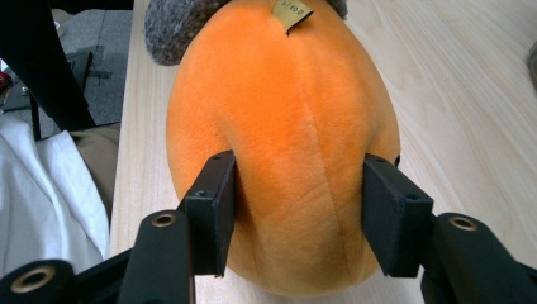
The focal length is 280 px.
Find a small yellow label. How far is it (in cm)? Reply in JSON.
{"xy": [285, 14], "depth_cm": 9.3}
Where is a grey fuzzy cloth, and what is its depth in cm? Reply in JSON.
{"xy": [176, 17], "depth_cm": 14.0}
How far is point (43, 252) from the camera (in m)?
0.233
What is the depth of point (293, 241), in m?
0.086
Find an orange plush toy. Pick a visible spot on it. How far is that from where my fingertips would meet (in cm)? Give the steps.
Where the fingertips would meet: pixel (290, 168), depth ≈ 11.2 cm
Orange plush toy: pixel (280, 99), depth ≈ 8.6 cm
Forward = object depth - fingertip depth = 8.6 - 11.2 = -2.6 cm
Right of the fingertips ≈ -0.5 cm
Down from the fingertips ≈ -2.3 cm
Total distance = √(forward² + right² + down²) = √((-2.6)² + (-0.5)² + (-2.3)²) = 3.5 cm
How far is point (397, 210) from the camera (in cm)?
7.0
